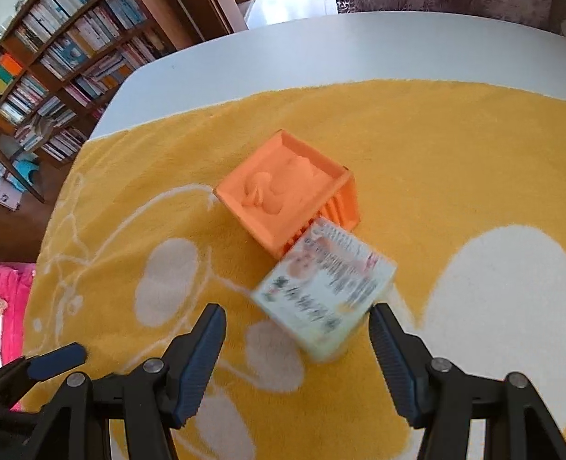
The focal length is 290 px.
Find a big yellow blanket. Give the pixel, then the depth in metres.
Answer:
[418,160], 0.174 metres

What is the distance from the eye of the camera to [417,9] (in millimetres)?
289

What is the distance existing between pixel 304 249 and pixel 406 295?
6.8 cm

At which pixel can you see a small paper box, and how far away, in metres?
(325, 285), 0.117 metres

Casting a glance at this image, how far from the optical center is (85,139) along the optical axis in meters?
1.523

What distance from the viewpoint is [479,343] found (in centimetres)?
12.0

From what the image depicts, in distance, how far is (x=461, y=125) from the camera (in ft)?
0.571

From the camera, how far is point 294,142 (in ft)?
0.480

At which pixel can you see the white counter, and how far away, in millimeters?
(349,44), 254 millimeters

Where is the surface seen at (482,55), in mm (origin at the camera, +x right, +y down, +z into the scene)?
(205, -185, 200)

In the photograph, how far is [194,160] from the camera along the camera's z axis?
0.234 meters

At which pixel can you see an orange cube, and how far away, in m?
(288,197), 0.135 m

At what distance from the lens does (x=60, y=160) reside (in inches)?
67.14

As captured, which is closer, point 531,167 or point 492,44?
point 531,167

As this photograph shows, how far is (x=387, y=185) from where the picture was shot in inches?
6.86

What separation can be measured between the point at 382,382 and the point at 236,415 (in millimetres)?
89

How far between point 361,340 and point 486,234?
0.100 m

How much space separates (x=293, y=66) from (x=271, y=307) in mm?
246

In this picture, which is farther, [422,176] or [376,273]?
[422,176]

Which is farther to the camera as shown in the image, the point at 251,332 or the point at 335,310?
the point at 251,332

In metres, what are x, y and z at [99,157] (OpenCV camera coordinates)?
(-0.237, -0.094, 0.303)
